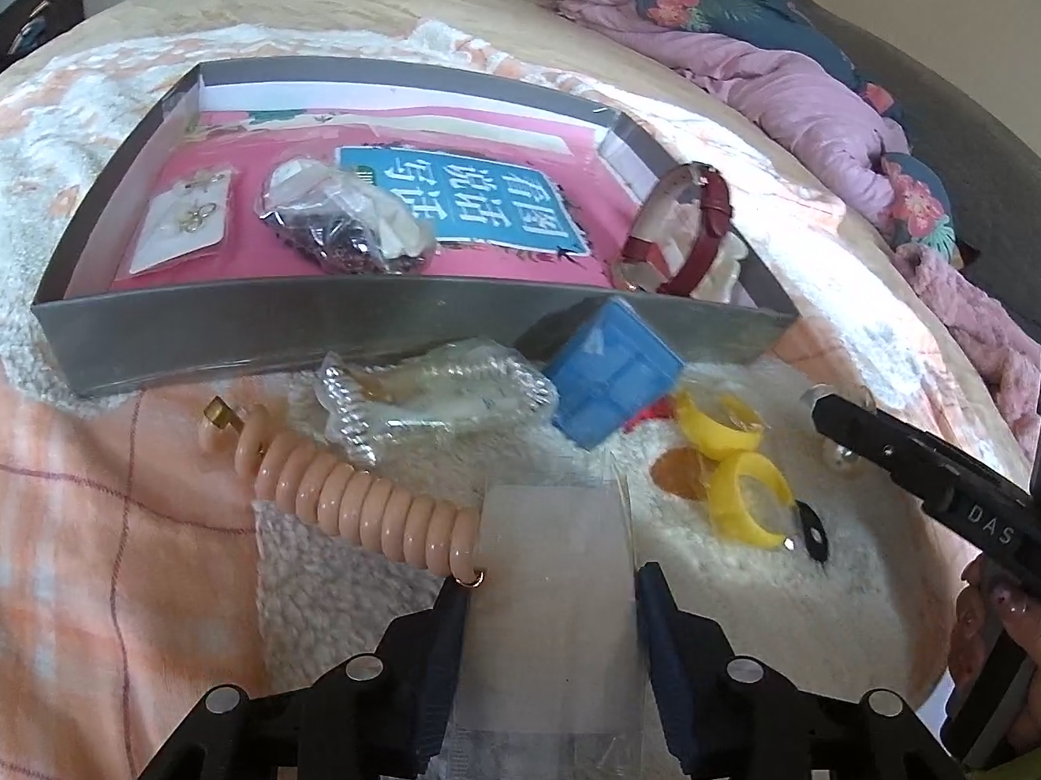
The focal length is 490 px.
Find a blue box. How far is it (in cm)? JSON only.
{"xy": [613, 382], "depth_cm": 14.4}
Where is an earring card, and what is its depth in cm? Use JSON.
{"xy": [183, 221], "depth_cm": 12.8}
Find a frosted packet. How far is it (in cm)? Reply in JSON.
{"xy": [557, 607], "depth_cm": 10.8}
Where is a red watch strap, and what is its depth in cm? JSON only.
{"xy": [699, 228], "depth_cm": 17.9}
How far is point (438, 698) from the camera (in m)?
0.079
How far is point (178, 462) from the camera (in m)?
0.104
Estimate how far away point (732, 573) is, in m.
0.156
